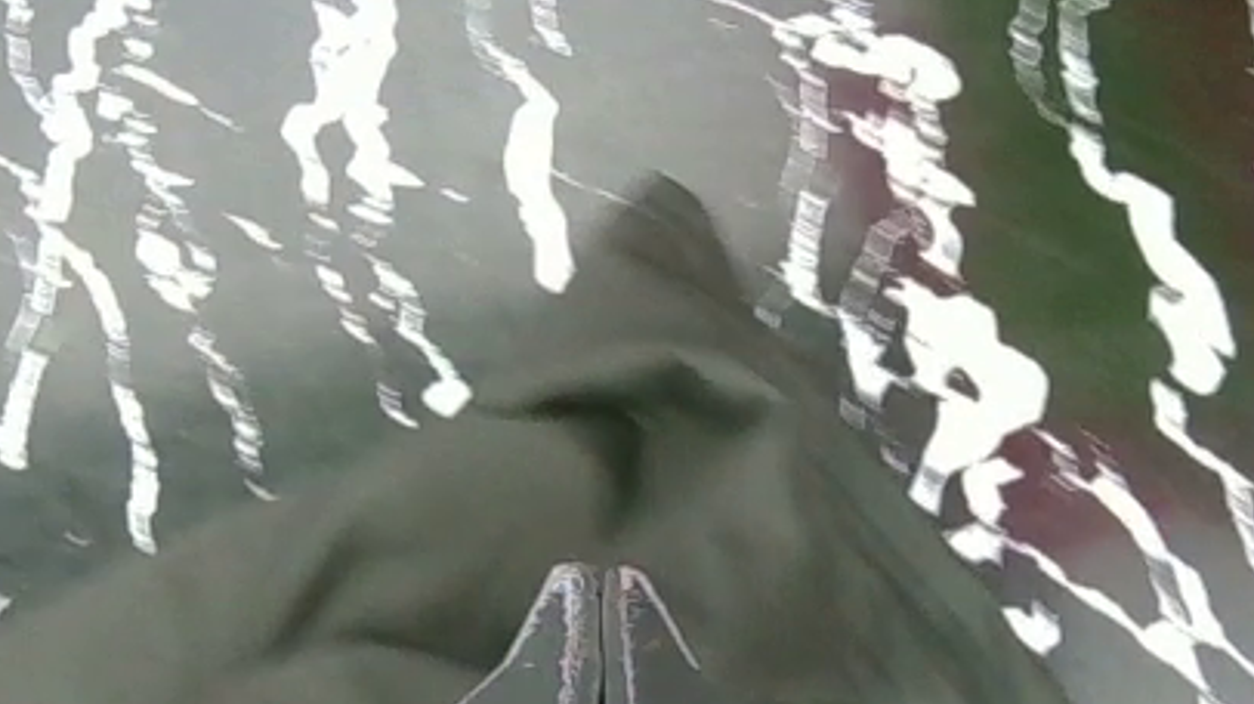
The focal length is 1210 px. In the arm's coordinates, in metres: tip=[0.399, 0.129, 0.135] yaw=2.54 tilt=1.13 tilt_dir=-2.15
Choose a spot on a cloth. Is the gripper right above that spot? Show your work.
Cloth: pixel (270, 659)
Going straight down, the gripper lands at: (636, 670)
Offset right in the image ≈ -0.077 m
Offset up in the image ≈ 0.002 m
Image right, in the arm's axes = (cos(yaw), sin(yaw)) = (cos(2.54), sin(2.54)) = (-0.824, 0.566)
Image up, in the arm's axes = (-sin(yaw), cos(yaw)) = (-0.566, -0.824)
Move = offset right · image right + offset up · image up = -0.077 · (-0.824, 0.566) + 0.002 · (-0.566, -0.824) = (0.062, -0.045) m
Target = tip + move = (0.399, 0.129) + (0.062, -0.045) = (0.461, 0.084) m
Distance to move = √(0.062² + (-0.045)²) = 0.077 m
Lined up (within 0.02 m)? 0.077 ≥ 0.02, so no
